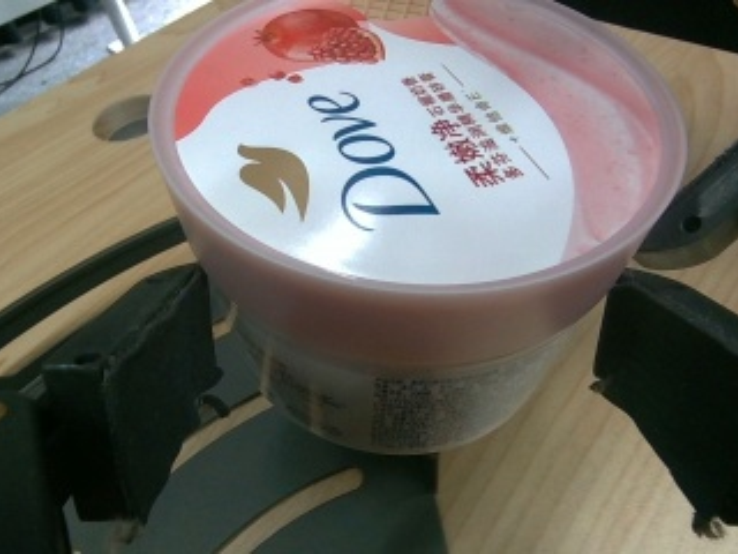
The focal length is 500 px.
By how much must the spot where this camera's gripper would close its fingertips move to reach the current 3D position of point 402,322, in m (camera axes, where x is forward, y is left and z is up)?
(-0.048, 0.003, 0.002)

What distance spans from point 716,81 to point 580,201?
29.7 centimetres

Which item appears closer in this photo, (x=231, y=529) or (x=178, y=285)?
(x=178, y=285)

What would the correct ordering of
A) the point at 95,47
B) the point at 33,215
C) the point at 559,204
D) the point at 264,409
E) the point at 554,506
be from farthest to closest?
the point at 95,47
the point at 33,215
the point at 264,409
the point at 554,506
the point at 559,204

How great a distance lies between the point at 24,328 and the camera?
18.3cm

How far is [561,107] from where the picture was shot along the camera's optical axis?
82 millimetres

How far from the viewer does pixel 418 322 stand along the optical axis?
0.066 metres

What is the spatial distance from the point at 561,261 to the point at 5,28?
7.110 ft

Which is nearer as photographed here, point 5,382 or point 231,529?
point 231,529

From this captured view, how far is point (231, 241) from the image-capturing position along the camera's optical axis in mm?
67

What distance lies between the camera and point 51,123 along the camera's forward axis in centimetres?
32.2

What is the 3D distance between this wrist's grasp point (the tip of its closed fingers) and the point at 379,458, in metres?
0.080

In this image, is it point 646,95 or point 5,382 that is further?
point 5,382

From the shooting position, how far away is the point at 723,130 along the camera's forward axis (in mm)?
265

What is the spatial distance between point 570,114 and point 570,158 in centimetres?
1.0

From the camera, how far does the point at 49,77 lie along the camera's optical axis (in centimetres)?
148.0

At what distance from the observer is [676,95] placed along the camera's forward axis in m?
0.286

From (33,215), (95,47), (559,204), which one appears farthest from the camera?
(95,47)

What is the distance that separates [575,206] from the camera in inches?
2.76

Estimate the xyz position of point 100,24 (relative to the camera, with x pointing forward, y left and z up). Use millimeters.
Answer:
(1659, 907, 852)

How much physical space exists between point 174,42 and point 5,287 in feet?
0.751

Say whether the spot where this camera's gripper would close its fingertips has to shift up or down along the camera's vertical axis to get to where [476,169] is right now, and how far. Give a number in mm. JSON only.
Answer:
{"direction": "up", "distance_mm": 23}

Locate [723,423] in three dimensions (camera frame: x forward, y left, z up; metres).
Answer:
(0.065, -0.046, -0.019)

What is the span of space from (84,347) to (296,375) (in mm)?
35

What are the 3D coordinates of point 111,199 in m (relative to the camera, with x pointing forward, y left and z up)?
(0.270, 0.141, 0.042)

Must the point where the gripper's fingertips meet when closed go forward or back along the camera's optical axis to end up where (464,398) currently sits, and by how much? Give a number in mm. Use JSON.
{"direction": "back", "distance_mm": 26}

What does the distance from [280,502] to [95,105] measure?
11.57 inches
